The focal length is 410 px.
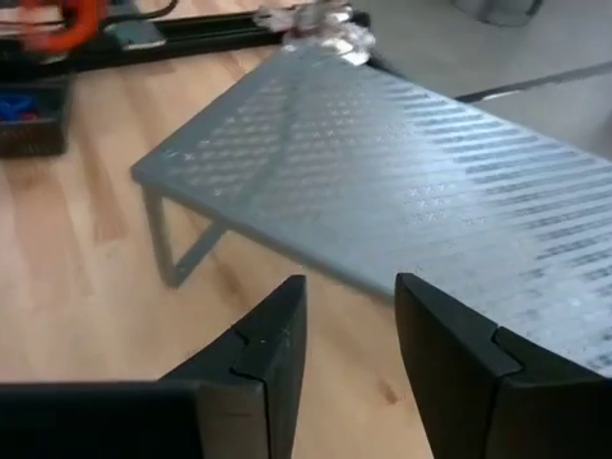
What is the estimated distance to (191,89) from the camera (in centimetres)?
55.0

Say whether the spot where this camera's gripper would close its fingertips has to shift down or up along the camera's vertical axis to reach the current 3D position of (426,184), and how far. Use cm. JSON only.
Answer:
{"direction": "up", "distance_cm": 5.0}

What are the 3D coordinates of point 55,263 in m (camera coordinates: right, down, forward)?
(-0.217, 0.029, 0.366)

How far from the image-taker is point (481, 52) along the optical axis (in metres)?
2.81

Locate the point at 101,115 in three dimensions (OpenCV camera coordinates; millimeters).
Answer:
(-240, -134, 493)

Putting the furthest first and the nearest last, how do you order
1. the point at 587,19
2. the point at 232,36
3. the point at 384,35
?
the point at 587,19 > the point at 384,35 > the point at 232,36

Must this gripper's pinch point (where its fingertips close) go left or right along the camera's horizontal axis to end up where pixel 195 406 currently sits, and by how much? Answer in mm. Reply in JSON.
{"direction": "left", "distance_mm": 24}

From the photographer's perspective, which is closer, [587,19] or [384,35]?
[384,35]

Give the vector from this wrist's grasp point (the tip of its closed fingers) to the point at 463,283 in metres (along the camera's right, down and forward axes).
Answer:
(0.076, 0.013, 0.127)

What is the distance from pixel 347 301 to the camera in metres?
0.38

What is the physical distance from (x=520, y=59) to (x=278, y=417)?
133.29 inches

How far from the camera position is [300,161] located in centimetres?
28.4

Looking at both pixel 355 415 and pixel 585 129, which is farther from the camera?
pixel 585 129

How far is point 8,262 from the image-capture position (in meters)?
0.36

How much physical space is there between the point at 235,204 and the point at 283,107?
0.345 ft

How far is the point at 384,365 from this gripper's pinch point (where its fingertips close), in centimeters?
26.2

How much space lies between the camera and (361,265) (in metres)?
0.24

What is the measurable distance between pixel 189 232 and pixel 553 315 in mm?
313

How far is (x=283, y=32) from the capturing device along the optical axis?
63.2 centimetres

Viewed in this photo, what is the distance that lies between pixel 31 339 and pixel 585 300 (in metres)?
0.39

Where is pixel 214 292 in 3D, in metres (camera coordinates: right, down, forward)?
(-0.080, 0.055, 0.368)

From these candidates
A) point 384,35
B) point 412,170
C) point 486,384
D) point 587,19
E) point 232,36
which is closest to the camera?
point 486,384

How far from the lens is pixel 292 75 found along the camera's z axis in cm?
34.8

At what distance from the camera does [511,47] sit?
2937mm

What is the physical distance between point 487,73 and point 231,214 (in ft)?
9.43

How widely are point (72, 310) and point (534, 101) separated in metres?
2.82

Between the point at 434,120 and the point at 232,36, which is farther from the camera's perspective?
the point at 232,36
